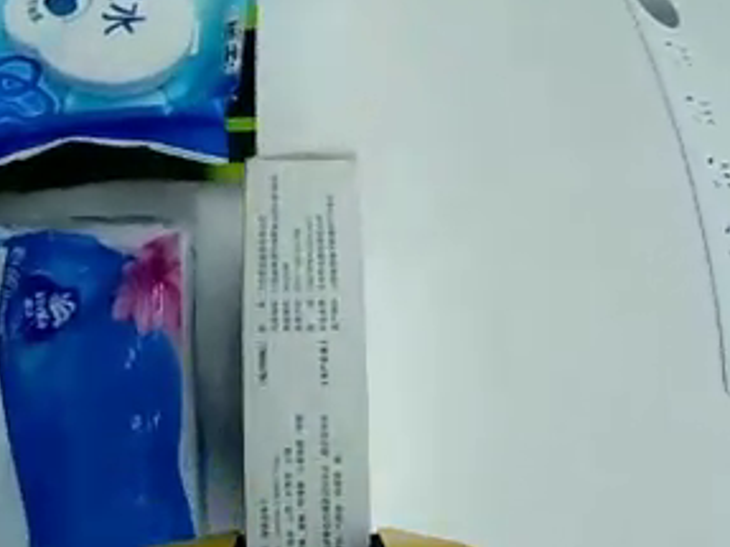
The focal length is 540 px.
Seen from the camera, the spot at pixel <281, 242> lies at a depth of 12 cm.
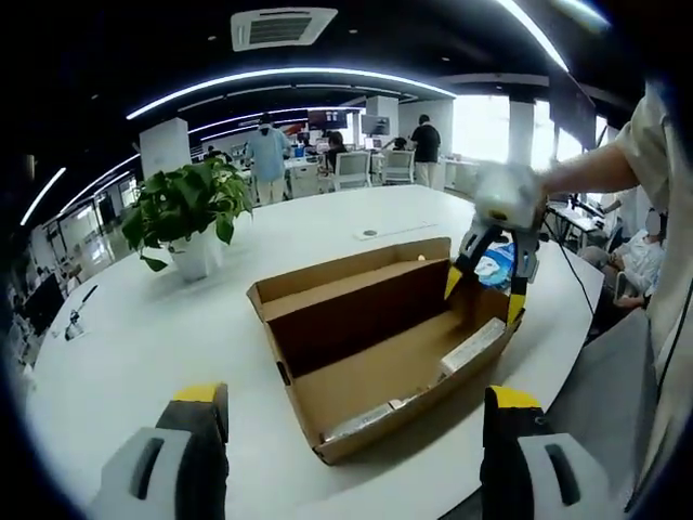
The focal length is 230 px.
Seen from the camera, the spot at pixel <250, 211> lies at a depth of 55 cm.
